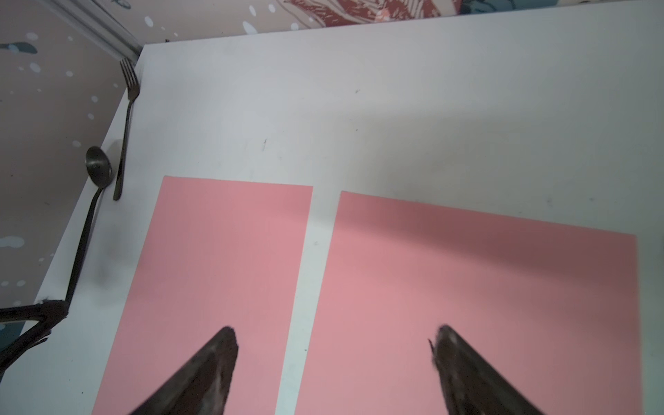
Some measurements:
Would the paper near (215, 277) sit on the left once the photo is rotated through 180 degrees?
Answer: No
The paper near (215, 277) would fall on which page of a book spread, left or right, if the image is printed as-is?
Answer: Left
